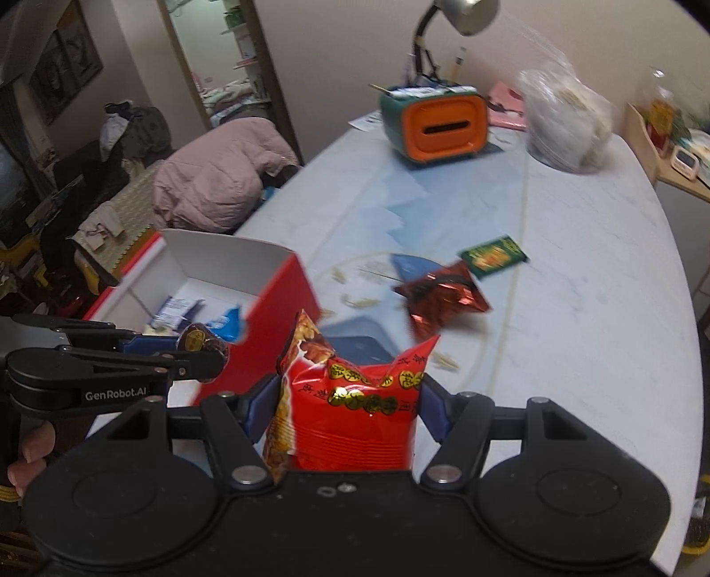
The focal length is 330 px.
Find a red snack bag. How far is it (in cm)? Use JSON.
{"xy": [355, 413], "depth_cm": 11.6}
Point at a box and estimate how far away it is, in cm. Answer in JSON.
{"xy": [284, 293], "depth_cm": 33.2}
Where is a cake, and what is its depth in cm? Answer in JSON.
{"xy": [202, 340], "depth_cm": 21.3}
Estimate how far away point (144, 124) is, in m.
1.434
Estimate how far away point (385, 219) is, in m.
0.513
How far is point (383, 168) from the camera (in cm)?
62.3
